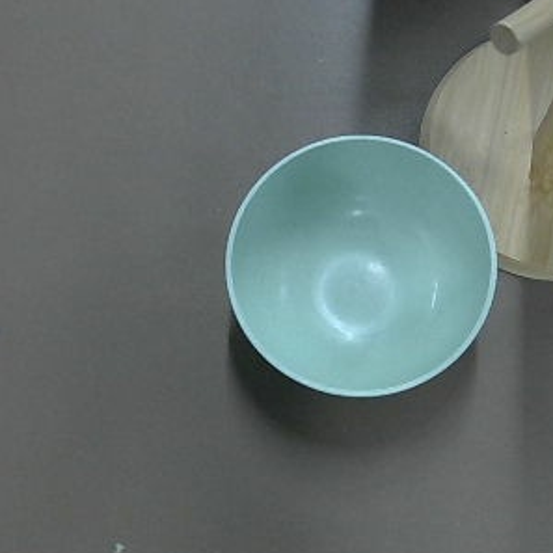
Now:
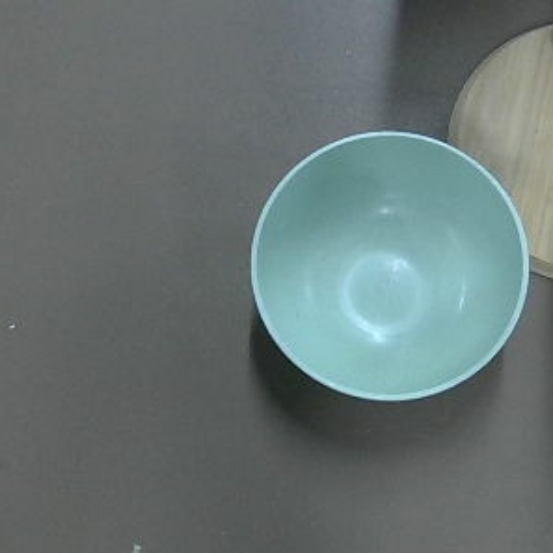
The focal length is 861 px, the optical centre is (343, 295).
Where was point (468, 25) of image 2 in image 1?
[438, 31]
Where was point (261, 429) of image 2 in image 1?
[240, 428]
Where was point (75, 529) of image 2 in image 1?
[58, 530]
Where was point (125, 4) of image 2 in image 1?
[103, 17]
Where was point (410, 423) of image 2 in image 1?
[386, 420]
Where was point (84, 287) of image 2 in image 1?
[65, 293]
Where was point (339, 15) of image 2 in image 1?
[312, 24]
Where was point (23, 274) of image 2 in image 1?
[5, 281]
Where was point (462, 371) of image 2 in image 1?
[434, 367]
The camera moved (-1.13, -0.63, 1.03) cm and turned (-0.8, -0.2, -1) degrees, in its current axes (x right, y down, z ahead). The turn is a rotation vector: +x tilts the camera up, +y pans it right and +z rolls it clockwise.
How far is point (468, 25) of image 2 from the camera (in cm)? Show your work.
Same point in image 1: (438, 31)
Lens distortion: small
With the camera's turn undone = (438, 31) rotated by (0.8, 0.2, 1) degrees = (446, 19)
Parallax in x = 446 - 468 = -22 px
Pixels from centre = 446 - 343 = 103 px
Depth = (focal length * move right - pixels from centre * move ahead) / parallax = (861 * (-1.13) - 103 * 1.03) / (-22) = (-972.93 - 106.09) / (-22) = -1079.02 / (-22) = 49.0 cm
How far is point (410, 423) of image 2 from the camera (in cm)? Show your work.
Same point in image 1: (386, 420)
Lens distortion: small
With the camera's turn undone = (386, 420) rotated by (0.8, 0.2, 1) degrees = (387, 409)
Parallax in x = 387 - 410 = -23 px
Pixels from centre = 387 - 343 = 44 px
Depth = (focal length * move right - pixels from centre * move ahead) / parallax = (861 * (-1.13) - 44 * 1.03) / (-23) = (-972.93 - 45.32) / (-23) = -1018.25 / (-23) = 44.3 cm
